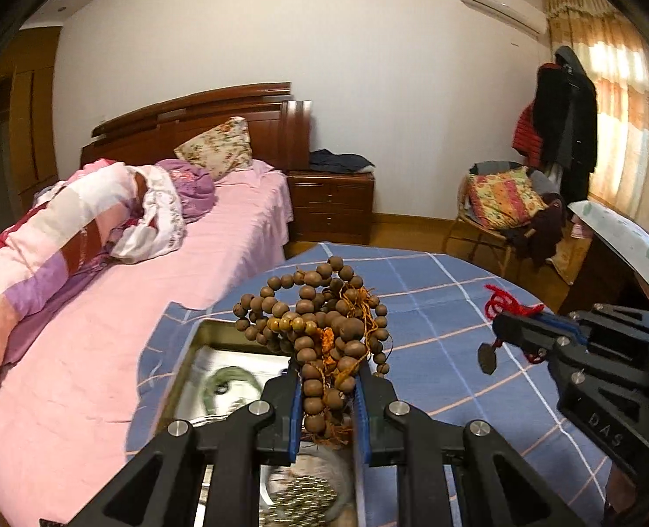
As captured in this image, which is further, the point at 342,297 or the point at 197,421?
the point at 197,421

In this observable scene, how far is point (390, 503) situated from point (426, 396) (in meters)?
0.116

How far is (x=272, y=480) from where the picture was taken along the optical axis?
0.154 m

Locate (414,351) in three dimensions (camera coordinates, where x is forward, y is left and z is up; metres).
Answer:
(0.284, -0.103, -0.099)

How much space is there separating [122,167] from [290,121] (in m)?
1.094

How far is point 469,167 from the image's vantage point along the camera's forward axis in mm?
1867

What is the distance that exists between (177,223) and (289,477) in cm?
85.6

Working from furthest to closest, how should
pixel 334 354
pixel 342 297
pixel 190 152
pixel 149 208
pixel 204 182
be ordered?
pixel 190 152 > pixel 204 182 > pixel 149 208 > pixel 342 297 > pixel 334 354

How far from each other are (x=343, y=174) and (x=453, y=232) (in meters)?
0.901

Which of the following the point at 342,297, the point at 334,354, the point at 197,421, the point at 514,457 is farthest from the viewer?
the point at 197,421

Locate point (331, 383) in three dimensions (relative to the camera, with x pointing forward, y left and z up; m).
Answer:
(0.094, -0.003, -0.045)

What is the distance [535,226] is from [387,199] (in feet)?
3.942

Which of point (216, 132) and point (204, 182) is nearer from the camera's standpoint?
point (204, 182)

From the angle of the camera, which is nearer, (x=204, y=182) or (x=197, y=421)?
(x=197, y=421)

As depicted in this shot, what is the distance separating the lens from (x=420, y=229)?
2.059m

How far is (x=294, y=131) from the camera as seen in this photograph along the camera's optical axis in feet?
5.063

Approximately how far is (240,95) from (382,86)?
96.7cm

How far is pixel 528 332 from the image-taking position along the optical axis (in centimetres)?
10.9

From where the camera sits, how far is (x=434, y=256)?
0.459 m

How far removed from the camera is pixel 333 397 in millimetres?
87

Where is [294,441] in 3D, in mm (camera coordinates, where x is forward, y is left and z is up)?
(64, 9, -51)

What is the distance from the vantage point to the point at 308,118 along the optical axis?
1.528m

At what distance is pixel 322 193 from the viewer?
5.272ft
